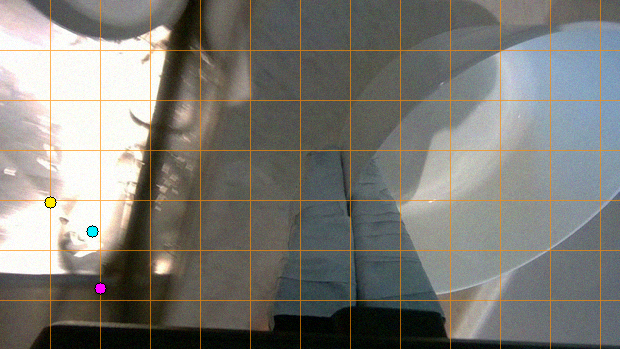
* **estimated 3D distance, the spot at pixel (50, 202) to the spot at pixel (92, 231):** 4.7 centimetres.
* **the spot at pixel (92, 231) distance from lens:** 32.2 centimetres.
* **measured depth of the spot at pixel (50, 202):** 30.6 centimetres.
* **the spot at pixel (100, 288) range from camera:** 33.7 centimetres.
